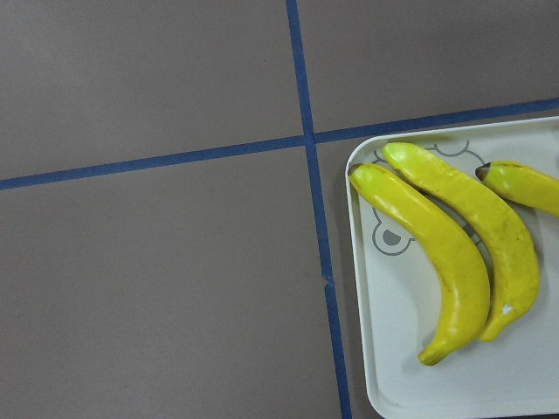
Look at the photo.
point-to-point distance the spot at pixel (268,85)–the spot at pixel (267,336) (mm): 241
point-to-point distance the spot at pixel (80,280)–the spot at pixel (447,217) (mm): 354
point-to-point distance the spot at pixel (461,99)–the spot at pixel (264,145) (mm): 186
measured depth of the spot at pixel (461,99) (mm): 372
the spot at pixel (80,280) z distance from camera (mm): 407
